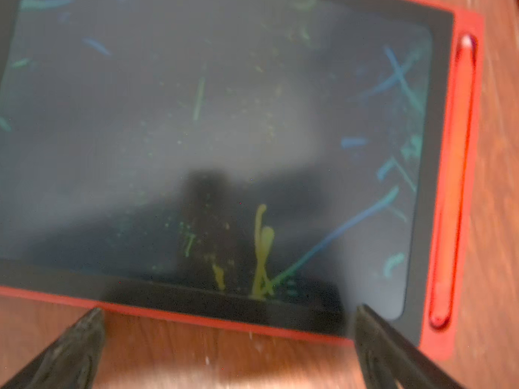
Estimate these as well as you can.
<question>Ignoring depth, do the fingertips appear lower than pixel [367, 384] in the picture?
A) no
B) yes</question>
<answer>A</answer>
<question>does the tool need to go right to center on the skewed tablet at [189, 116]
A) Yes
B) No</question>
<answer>B</answer>
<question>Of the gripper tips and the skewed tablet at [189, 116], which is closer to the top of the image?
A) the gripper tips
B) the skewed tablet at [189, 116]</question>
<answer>B</answer>
